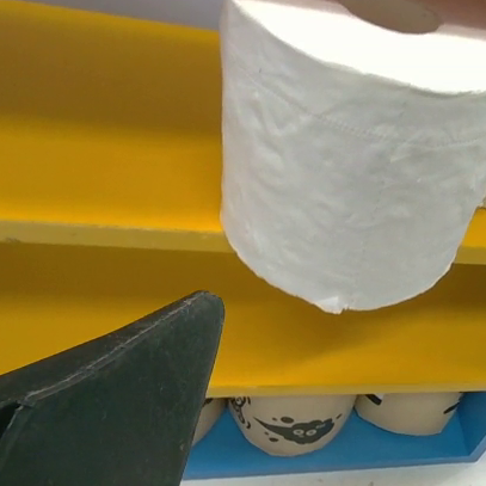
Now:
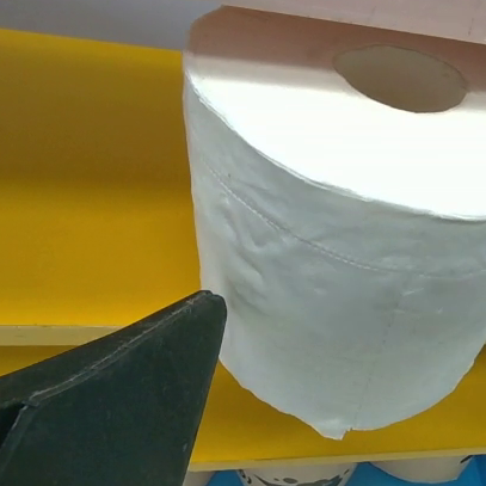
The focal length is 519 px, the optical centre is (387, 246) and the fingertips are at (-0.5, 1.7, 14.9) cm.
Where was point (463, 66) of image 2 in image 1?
[438, 9]
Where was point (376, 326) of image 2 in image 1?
[370, 193]
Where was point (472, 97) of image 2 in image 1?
[444, 27]
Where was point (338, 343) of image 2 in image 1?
[339, 212]
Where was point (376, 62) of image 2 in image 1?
[371, 2]
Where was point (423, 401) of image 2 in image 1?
[410, 282]
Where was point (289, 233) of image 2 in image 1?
[305, 112]
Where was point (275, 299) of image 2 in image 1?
[290, 175]
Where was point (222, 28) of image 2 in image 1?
out of view
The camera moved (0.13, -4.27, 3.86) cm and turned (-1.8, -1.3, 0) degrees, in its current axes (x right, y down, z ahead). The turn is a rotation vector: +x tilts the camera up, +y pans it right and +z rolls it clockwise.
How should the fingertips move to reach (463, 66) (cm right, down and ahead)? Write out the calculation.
In image 1: (438, 9)
Lens distortion: small
Corrected for the turn = (438, 9) rotated by (1.8, 1.3, 0) degrees = (451, -12)
Parallax in y = -12 - 66 = -78 px
Pixels from centre = -12 - 246 = -258 px
Depth = (focal length * move down - pixels from centre * move ahead) / parallax = (519 * (-4.27) - (-258) * 3.86) / (-78) = (-2216.13 - (-995.88)) / (-78) = -1220.25 / (-78) = 15.6 cm
Right of the camera = (x - centre x) * depth / focal length = (463 - 387) * 15.6 / 519 = 2.3 cm
Down from the camera = (y - centre y) * depth / focal length = (66 - 246) * 15.6 / 519 = -5.4 cm
From the fingertips = (right, down, depth) - fingertips = (2.3, -5.4, 15.6) - (-0.5, 1.7, 14.9) = (2.8, -7.1, 0.7) cm
Would closing now pinch that exact spot? no
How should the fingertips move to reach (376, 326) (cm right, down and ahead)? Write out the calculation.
In image 1: (370, 193)
Lens distortion: small
Corrected for the turn = (370, 193) rotated by (1.8, 1.3, 0) degrees = (382, 176)
Parallax in y = 176 - 326 = -150 px
Pixels from centre = 176 - 246 = -70 px
Depth = (focal length * move down - pixels from centre * move ahead) / parallax = (519 * (-4.27) - (-70) * 3.86) / (-150) = (-2216.13 - (-270.2)) / (-150) = -1945.93 / (-150) = 13.0 cm
Right of the camera = (x - centre x) * depth / focal length = (376 - 387) * 13.0 / 519 = -0.3 cm
Down from the camera = (y - centre y) * depth / focal length = (326 - 246) * 13.0 / 519 = 2.0 cm
From the fingertips = (right, down, depth) - fingertips = (-0.3, 2.0, 13.0) - (-0.5, 1.7, 14.9) = (0.2, 0.3, -1.9) cm
Would closing now pinch that exact spot? maybe
